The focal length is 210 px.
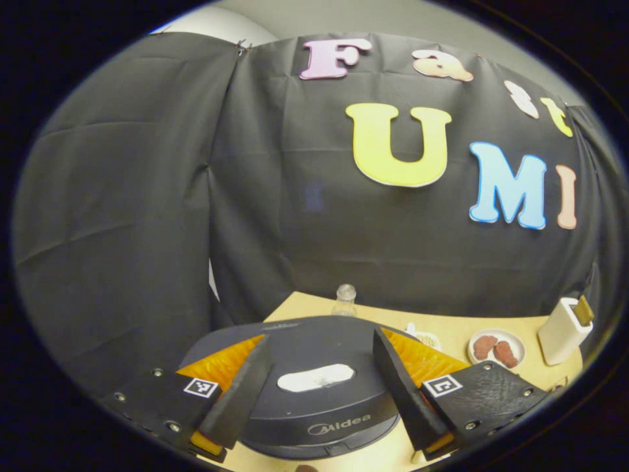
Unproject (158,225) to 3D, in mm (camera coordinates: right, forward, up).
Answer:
(-517, 553, 43)

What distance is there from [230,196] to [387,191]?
1.864 ft

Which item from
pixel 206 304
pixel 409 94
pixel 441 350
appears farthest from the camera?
pixel 206 304

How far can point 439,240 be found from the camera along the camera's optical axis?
0.580 meters

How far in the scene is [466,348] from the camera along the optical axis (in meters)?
0.397

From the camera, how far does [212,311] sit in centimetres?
77.7

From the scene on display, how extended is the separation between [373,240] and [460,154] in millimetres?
448

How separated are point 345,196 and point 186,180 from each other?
569 mm

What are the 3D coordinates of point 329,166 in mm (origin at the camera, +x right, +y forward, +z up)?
(48, 639, 256)

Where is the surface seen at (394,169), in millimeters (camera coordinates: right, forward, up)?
(246, 589, 237)

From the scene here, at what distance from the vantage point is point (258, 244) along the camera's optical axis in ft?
2.557

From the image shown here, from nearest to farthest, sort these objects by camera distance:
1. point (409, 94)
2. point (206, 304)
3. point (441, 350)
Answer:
1. point (441, 350)
2. point (409, 94)
3. point (206, 304)

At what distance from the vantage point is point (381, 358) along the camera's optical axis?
121 mm

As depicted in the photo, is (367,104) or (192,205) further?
(192,205)

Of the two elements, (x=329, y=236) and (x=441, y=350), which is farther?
(x=329, y=236)

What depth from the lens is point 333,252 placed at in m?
0.704

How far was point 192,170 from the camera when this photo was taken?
0.647 metres

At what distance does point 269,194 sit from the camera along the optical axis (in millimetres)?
715

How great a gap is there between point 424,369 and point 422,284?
2.113ft

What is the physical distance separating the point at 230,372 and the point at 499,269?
0.837 m

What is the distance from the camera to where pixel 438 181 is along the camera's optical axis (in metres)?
0.537

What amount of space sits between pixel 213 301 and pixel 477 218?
1080 mm

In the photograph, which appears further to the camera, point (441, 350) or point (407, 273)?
point (407, 273)
